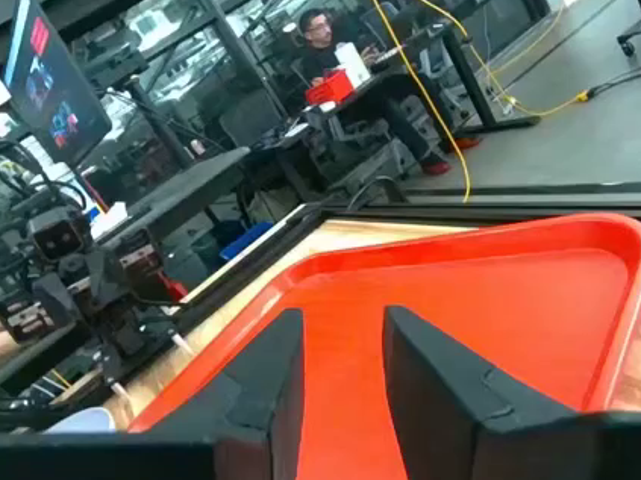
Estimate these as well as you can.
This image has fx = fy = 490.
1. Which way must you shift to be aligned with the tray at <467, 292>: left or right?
right
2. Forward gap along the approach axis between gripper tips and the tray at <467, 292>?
29.4 cm
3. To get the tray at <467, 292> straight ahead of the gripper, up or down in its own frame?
down
